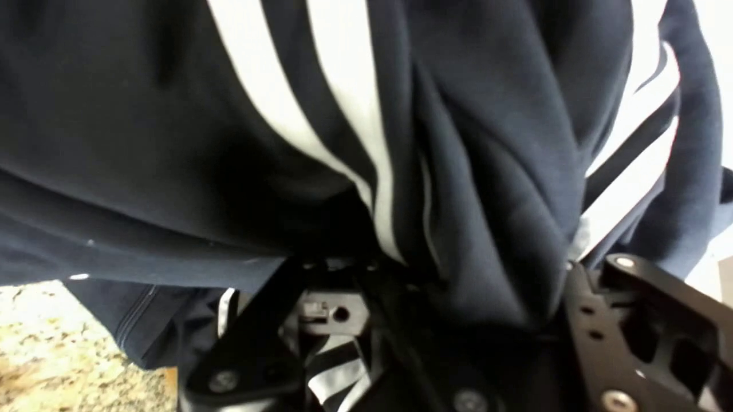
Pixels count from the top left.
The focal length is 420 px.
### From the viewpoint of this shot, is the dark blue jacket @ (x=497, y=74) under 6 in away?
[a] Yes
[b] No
[a]

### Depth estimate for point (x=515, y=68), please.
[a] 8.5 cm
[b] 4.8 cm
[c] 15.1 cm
[a]

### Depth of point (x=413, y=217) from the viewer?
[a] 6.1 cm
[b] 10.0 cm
[b]

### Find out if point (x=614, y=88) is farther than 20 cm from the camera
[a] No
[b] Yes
[a]

